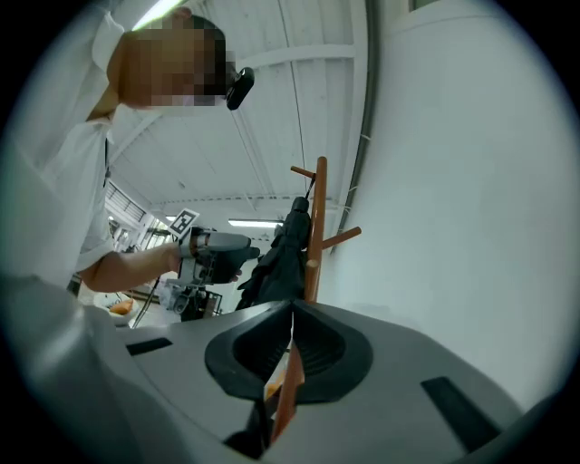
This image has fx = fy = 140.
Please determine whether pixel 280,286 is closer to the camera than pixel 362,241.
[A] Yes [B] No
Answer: A
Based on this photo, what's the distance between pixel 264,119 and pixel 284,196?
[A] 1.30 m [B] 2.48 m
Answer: A
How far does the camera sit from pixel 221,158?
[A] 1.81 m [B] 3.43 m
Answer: A
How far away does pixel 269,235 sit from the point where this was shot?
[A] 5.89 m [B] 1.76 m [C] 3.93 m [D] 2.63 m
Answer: C
